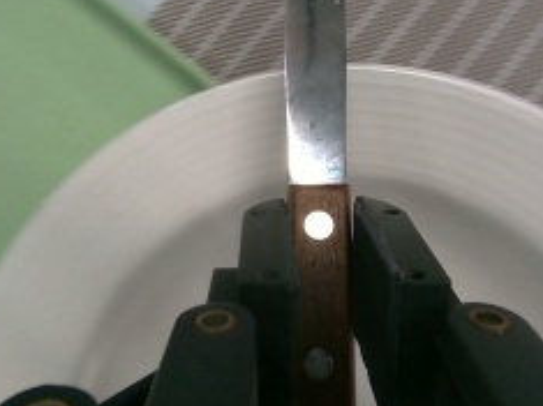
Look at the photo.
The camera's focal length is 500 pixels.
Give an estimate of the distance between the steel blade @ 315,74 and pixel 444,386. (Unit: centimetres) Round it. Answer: About 6 centimetres apart.
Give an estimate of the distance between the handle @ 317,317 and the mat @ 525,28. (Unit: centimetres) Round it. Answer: About 15 centimetres apart.
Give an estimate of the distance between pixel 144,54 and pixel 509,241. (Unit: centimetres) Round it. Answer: About 14 centimetres apart.
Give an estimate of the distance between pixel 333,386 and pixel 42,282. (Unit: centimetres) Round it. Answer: About 10 centimetres apart.
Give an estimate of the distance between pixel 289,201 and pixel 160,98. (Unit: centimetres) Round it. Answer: About 11 centimetres apart.
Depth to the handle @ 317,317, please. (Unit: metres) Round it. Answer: Approximately 0.09 metres.
